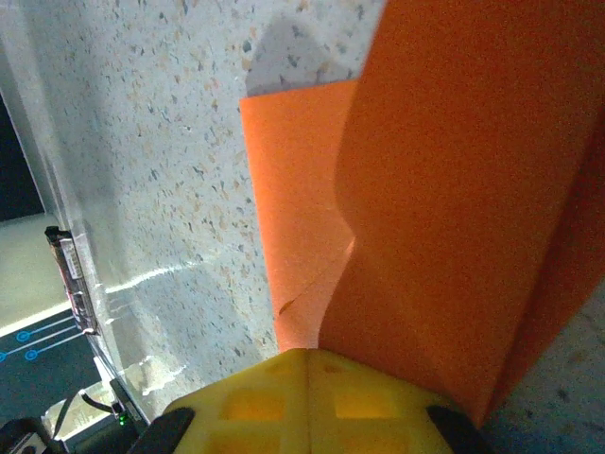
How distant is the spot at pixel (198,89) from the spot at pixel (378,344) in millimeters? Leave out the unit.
78
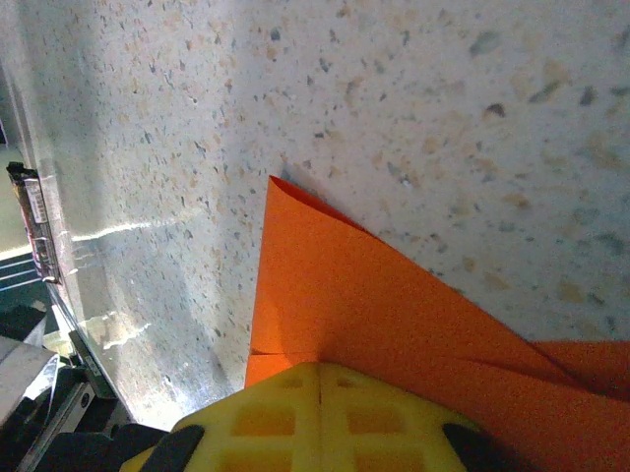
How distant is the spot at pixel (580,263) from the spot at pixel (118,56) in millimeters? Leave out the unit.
155
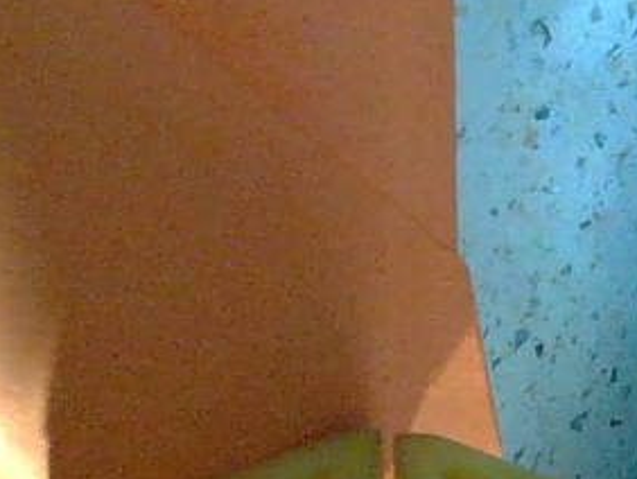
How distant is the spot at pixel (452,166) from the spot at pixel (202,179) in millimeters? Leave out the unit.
31
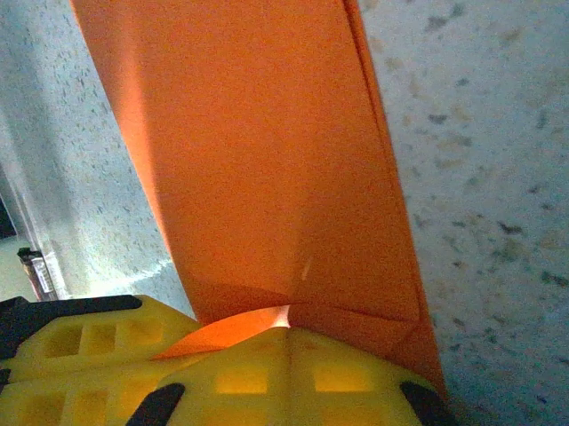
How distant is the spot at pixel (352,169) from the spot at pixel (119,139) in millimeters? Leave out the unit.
105
